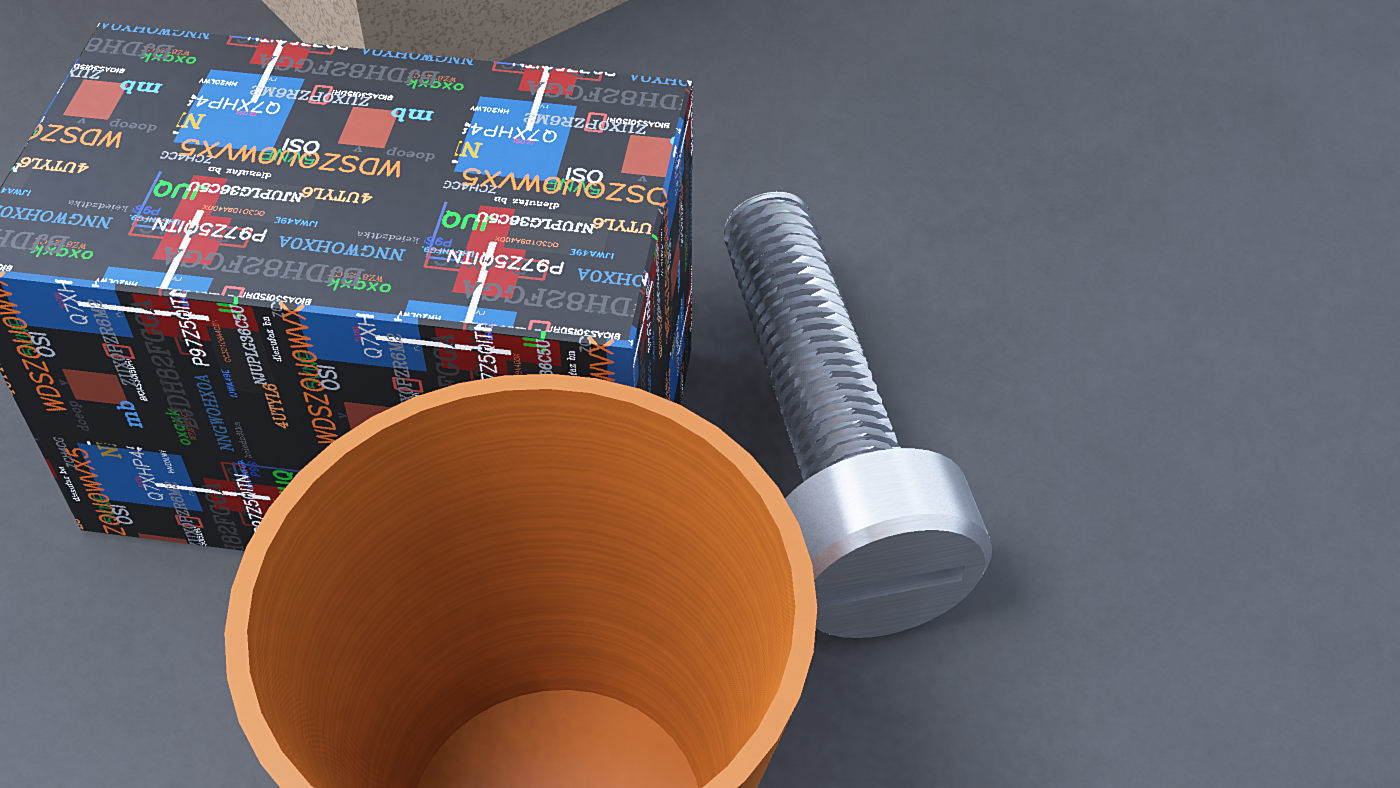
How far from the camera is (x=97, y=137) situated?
28.3cm

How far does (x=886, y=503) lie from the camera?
28.1cm

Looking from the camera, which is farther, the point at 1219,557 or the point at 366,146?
the point at 1219,557

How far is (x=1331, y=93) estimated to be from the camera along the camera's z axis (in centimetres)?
40.8

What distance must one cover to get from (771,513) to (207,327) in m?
0.10

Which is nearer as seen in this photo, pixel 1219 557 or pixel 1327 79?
pixel 1219 557

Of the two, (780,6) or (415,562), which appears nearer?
(415,562)

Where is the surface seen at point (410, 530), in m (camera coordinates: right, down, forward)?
(-0.046, 0.022, 0.257)

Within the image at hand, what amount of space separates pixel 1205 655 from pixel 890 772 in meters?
0.07

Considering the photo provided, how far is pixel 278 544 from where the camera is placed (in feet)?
0.76

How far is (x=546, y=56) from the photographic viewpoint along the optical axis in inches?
16.37

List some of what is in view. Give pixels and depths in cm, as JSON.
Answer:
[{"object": "bolt", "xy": [868, 500], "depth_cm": 28.2}]

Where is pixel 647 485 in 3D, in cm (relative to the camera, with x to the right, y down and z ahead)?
(-0.8, 1.4, 25.6)

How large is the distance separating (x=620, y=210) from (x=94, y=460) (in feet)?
0.37

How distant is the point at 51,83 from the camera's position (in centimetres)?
40.8

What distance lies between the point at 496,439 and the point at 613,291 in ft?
0.10

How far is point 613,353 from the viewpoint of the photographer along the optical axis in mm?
256

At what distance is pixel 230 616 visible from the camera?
0.22 meters
